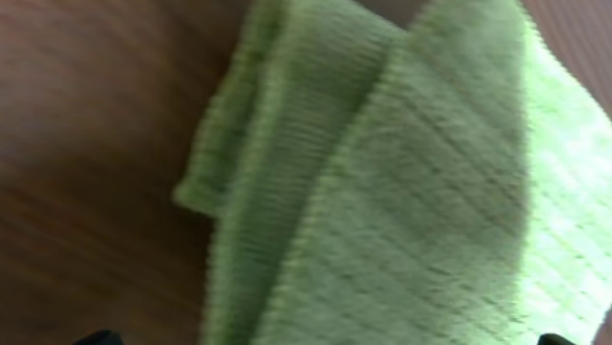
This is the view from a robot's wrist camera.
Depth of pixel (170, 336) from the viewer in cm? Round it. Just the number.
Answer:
12
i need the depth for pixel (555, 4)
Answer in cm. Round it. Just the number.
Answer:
20
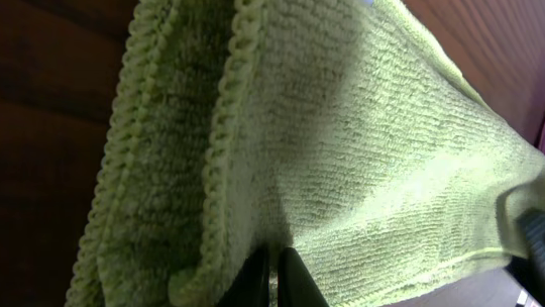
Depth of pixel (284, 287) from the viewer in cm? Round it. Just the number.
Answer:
7
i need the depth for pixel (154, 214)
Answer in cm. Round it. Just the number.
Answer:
7
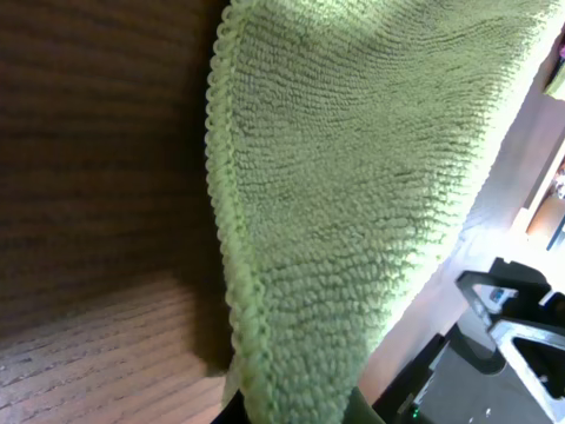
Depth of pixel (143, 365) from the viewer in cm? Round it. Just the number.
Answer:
10
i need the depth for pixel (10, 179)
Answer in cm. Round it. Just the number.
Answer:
6
